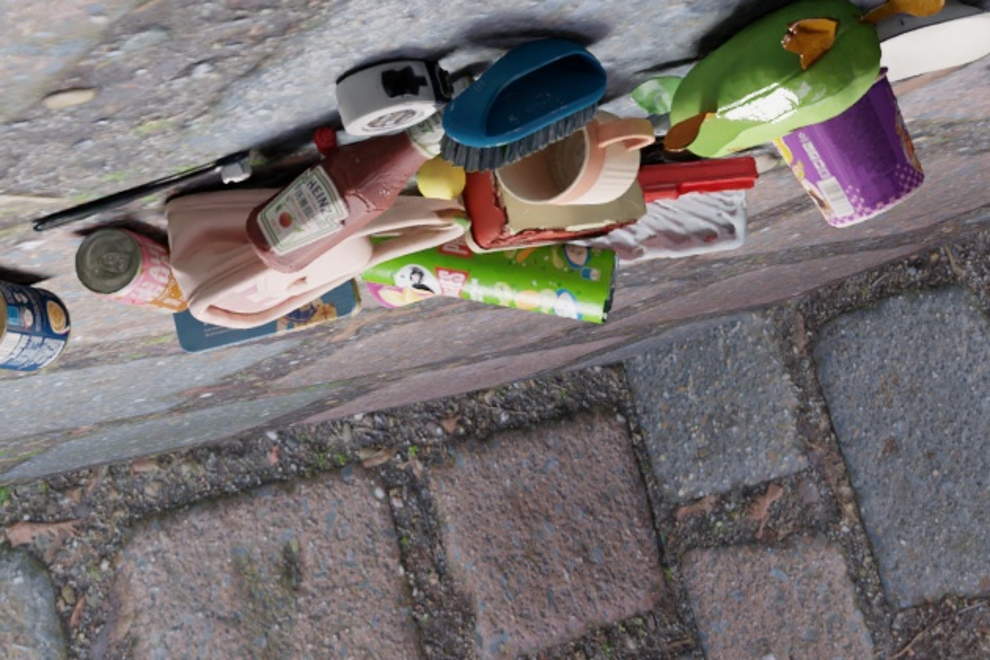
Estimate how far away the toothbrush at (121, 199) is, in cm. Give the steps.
Opposite edges: (32, 225), (260, 160)
True size across the line of sight ≈ 17.6 cm
Size in the image = √((260 − 32)² + (225 − 160)²) = 237 px
Focal length ≈ 1440 px
Distance from the camera = focal length × true size / size in the image = 1440 × 17.6 / 237 = 106.9 cm
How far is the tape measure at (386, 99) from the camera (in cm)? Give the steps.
Opposite edges: (337, 109), (447, 81)
True size across the line of sight ≈ 7.5 cm
Size in the image = √((447 − 337)² + (109 − 81)²) = 114 px
Distance from the camera = focal length × true size / size in the image = 1440 × 7.5 / 114 = 94.7 cm
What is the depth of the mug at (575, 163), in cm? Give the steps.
Opposite edges: (516, 199), (649, 121)
True size across the line of sight ≈ 12.2 cm
Size in the image = √((649 − 516)² + (199 − 121)²) = 154 px
Distance from the camera = focal length × true size / size in the image = 1440 × 12.2 / 154 = 114.1 cm
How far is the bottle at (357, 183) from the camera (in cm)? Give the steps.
Opposite edges: (257, 254), (442, 122)
True size across the line of sight ≈ 16.4 cm
Size in the image = √((442 − 257)² + (254 − 122)²) = 227 px
Distance from the camera = focal length × true size / size in the image = 1440 × 16.4 / 227 = 104.0 cm
